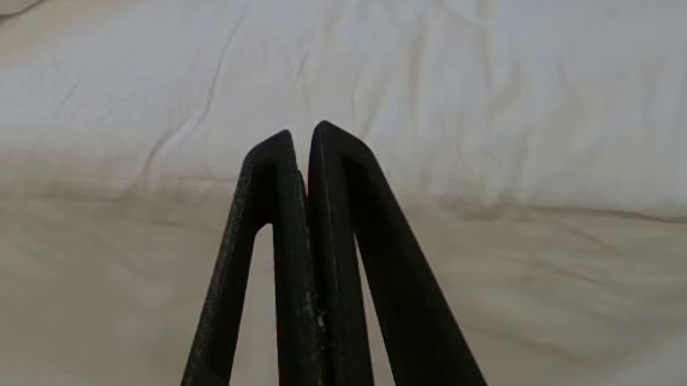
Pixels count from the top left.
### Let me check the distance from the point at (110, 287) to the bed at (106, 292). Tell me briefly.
0.5 centimeters

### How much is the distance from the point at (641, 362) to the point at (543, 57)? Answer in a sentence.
I get 17.4 centimeters.

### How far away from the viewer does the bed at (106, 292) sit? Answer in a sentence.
It's roughly 44.8 centimeters from the lens.

